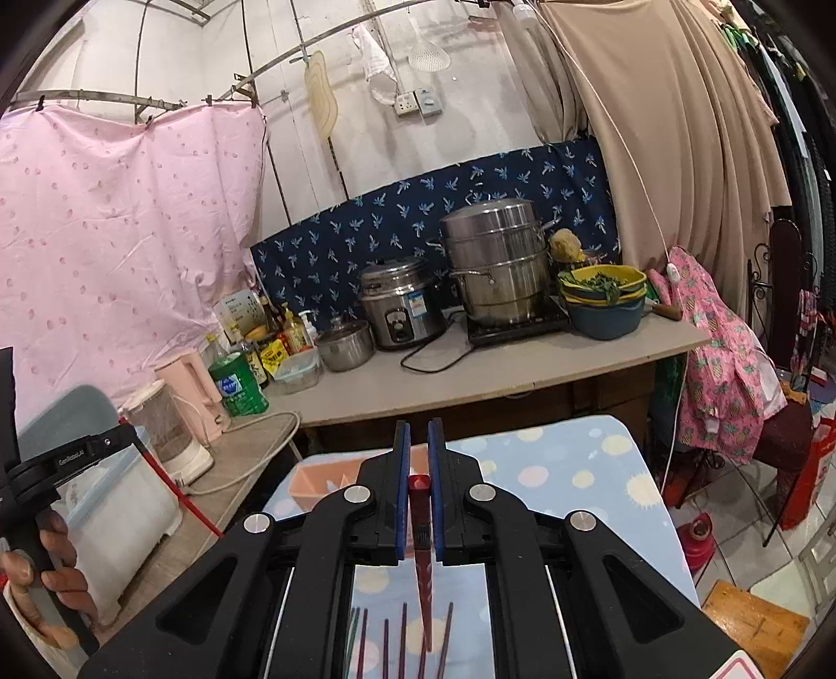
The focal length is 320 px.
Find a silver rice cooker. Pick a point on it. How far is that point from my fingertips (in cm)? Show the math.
Where the fingertips would meet: at (422, 440), depth ≈ 12.9 cm
Silver rice cooker: at (398, 295), depth ≈ 93.6 cm
Forward = object depth - fingertip depth = 93.6 - 12.9 = 80.7 cm
Right of the fingertips ≈ -6.3 cm
Down from the fingertips ≈ -19.7 cm
Distance = √(forward² + right² + down²) = √(80.7² + (-6.3)² + (-19.7)²) = 83.3 cm
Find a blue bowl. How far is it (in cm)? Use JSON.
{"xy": [593, 322], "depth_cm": 70.2}
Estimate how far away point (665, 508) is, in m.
0.303
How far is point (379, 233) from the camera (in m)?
1.131
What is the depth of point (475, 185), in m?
1.017
